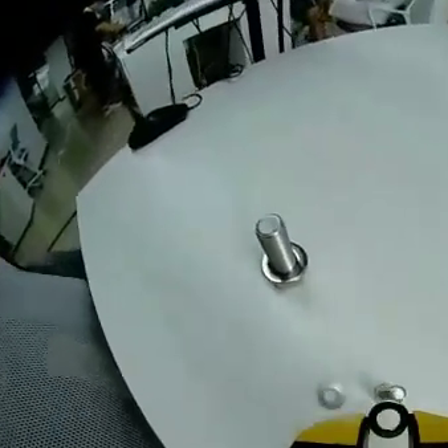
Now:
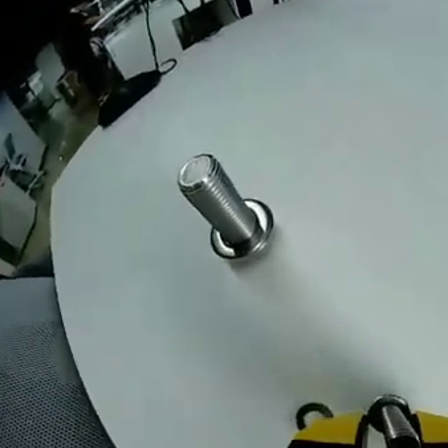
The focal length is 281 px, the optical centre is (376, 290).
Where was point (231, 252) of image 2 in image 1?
[277, 279]
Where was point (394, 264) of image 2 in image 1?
[388, 293]
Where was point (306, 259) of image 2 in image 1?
[328, 287]
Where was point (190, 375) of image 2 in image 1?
[236, 367]
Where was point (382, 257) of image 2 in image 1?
[380, 288]
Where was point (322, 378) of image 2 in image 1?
[339, 368]
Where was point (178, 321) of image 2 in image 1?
[227, 326]
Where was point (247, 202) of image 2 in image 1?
[292, 245]
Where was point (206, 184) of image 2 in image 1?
[276, 235]
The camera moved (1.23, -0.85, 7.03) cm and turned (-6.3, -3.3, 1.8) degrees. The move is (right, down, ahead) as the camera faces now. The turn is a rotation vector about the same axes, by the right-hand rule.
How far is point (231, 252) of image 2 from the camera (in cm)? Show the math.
In image 1: (277, 279)
Lens distortion: too large to triangulate
Depth by eye ≈ 13.1 cm
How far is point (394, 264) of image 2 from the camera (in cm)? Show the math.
In image 1: (388, 293)
Lens distortion: small
Corrected for the turn = (388, 293) rotated by (6.3, 3.3, -1.8) degrees = (404, 261)
Shift in x = 404 − 394 = 10 px
Pixels from centre = 404 − 376 = 28 px
Depth = (focal length × move right − pixels from centre × move ahead) / shift = (281 × 1.23 − 28 × 7.03) / 10 = (345.63 − 196.84) / 10 = 148.79 / 10 = 14.9 cm
